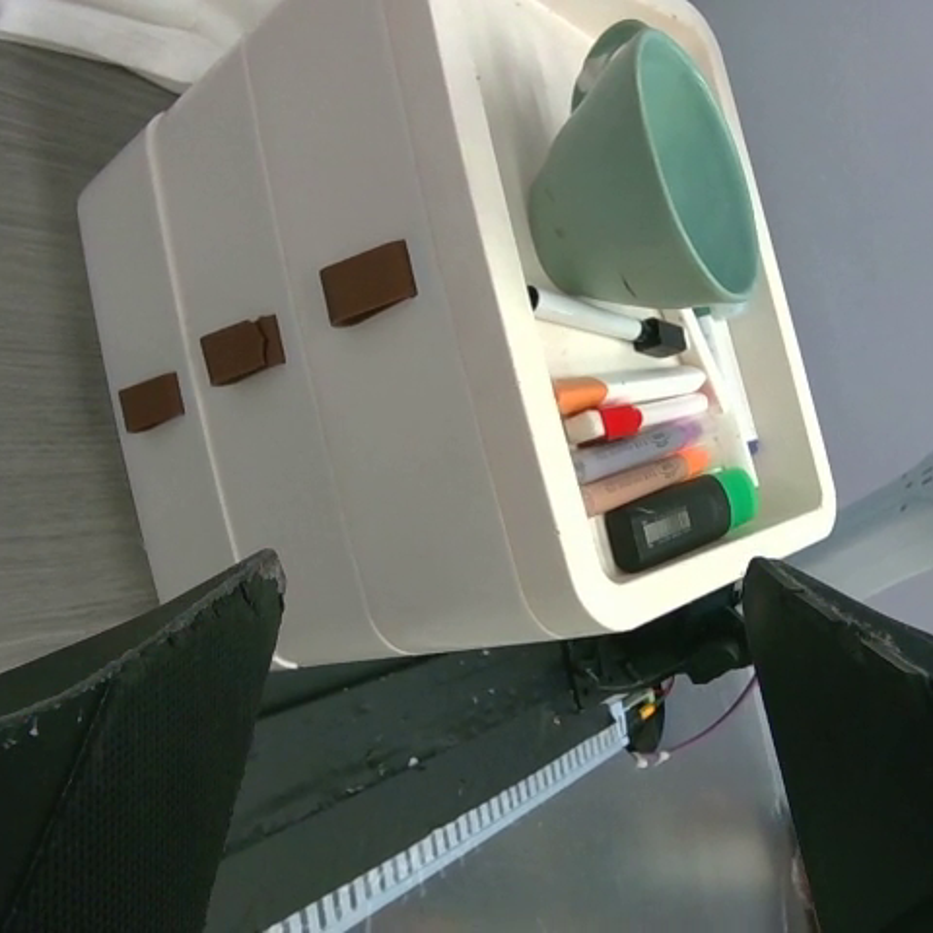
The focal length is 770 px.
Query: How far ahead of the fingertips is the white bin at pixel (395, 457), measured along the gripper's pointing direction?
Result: The white bin: 96 mm.
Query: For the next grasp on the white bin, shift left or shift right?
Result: That's left.
